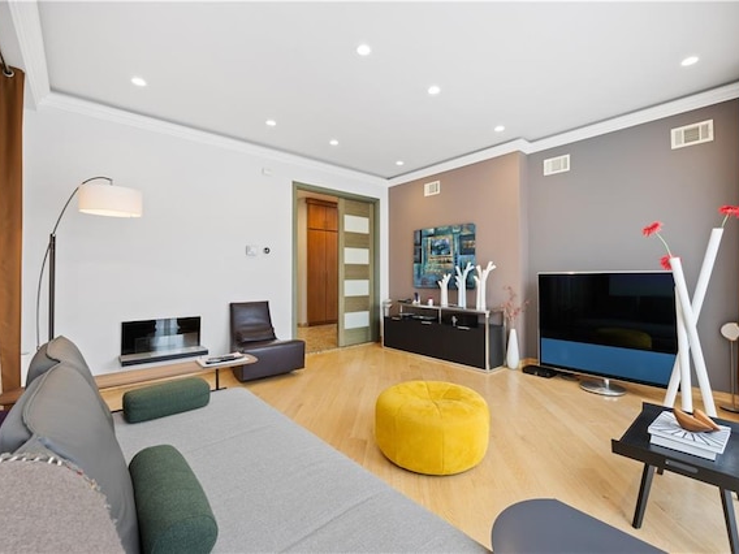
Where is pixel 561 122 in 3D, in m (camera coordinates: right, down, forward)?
(2.29, -1.83, 3.94)

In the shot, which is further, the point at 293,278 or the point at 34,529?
the point at 293,278

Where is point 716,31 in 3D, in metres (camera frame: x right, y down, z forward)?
(2.57, -1.81, 2.41)

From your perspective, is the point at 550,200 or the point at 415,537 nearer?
the point at 415,537

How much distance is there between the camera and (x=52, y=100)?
3453 millimetres

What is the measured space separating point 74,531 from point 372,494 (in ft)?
2.99

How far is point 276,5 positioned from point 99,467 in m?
2.69

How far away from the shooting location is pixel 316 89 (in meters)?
3.28

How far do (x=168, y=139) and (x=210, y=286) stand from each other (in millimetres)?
1819

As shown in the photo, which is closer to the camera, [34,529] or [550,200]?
[34,529]

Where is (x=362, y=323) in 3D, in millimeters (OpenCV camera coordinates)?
(-115, 846, 6167)

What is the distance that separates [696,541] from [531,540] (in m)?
1.36

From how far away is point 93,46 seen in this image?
8.92 ft

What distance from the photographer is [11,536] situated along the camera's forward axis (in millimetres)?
522

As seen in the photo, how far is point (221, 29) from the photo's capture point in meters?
2.50

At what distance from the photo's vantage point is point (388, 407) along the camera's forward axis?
7.45ft

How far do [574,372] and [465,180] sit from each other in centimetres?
303

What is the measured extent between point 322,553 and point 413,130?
4.25m

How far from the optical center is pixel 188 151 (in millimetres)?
4245

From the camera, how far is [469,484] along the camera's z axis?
201 cm

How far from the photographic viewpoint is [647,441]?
1693mm

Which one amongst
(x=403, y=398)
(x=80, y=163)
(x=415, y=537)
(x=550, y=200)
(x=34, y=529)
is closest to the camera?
(x=34, y=529)

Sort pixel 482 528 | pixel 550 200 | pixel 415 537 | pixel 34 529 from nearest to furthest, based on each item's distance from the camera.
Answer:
pixel 34 529 → pixel 415 537 → pixel 482 528 → pixel 550 200
